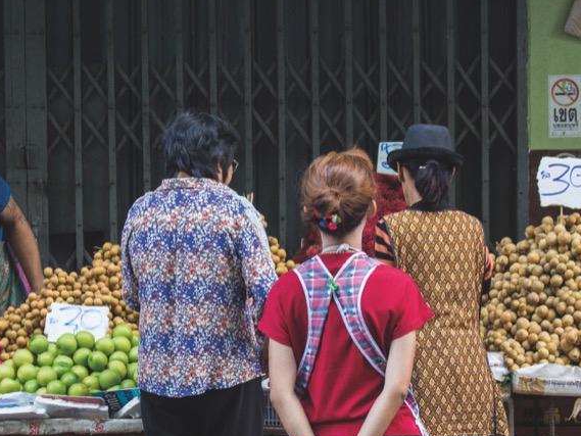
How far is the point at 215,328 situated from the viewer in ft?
28.7

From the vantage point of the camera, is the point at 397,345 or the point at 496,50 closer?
the point at 397,345

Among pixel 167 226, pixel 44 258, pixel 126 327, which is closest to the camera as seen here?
pixel 167 226

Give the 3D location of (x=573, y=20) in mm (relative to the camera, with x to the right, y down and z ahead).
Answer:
(1675, -1167, 14239)

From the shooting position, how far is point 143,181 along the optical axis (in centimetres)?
1432

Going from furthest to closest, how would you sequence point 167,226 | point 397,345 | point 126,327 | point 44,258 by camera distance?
1. point 44,258
2. point 126,327
3. point 167,226
4. point 397,345

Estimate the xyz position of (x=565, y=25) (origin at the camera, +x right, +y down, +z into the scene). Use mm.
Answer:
(1626, -1143, 14239)

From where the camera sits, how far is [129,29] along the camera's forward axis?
14.4 m

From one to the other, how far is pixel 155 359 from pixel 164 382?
10 centimetres

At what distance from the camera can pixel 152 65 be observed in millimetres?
14285

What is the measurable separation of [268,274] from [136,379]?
95.6 inches

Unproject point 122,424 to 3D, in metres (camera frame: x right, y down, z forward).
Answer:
(-0.72, 0.88, 10.24)

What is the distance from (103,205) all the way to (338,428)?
7209 mm

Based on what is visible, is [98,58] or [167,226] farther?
[98,58]

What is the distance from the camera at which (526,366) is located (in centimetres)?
1085

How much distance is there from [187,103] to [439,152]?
4.85 m

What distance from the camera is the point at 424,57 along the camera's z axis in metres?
14.5

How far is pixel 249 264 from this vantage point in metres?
8.63

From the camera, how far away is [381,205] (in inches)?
459

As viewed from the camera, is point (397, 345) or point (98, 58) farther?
point (98, 58)

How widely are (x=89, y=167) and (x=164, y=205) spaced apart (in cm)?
560

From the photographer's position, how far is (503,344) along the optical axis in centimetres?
1103

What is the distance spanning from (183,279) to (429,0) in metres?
6.09
